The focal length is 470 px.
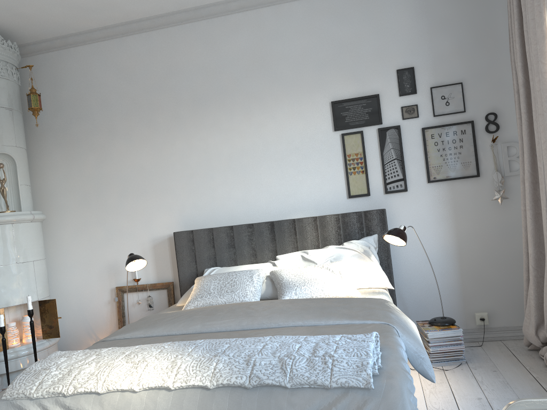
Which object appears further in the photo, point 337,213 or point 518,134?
point 337,213

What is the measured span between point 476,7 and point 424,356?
103 inches

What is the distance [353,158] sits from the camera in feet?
12.0

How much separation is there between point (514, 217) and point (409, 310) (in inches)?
40.3

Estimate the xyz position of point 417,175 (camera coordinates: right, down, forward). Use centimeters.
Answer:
(109, -29, 357)

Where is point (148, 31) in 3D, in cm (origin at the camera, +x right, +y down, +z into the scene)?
(-105, -154, 399)

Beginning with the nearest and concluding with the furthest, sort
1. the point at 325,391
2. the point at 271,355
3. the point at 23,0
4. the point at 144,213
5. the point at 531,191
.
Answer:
the point at 325,391
the point at 271,355
the point at 531,191
the point at 23,0
the point at 144,213

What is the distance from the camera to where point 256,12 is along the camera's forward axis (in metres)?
3.79

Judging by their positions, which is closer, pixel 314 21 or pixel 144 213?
pixel 314 21

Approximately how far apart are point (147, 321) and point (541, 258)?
243 cm

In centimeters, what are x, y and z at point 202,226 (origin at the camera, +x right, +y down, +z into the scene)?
(-59, 10, 393)

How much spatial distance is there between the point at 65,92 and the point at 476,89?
3398 mm

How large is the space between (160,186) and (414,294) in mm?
2235

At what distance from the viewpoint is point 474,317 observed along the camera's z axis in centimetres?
351

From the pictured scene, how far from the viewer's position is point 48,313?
3779mm

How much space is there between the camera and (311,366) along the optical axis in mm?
1624

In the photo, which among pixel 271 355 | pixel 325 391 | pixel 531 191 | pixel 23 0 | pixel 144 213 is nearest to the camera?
pixel 325 391

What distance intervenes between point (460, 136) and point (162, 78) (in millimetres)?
2424

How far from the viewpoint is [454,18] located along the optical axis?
3486mm

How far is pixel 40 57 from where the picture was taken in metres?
4.21

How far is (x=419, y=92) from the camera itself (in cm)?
355

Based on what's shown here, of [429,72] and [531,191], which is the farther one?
[429,72]

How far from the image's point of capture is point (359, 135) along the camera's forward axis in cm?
364
